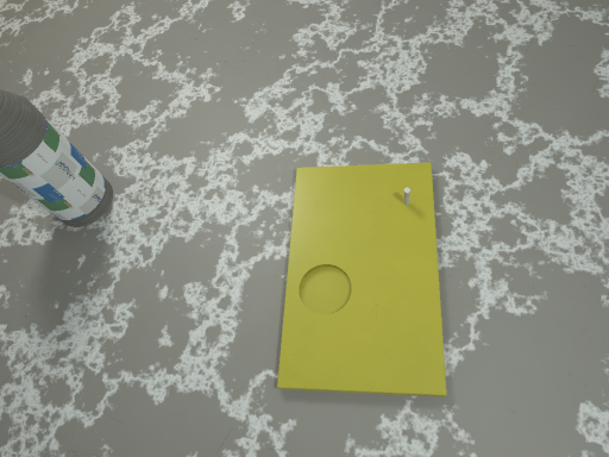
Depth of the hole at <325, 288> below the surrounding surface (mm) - 5mm
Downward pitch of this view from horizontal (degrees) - 61°
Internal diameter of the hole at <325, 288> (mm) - 45mm
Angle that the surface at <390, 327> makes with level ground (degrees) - 0°
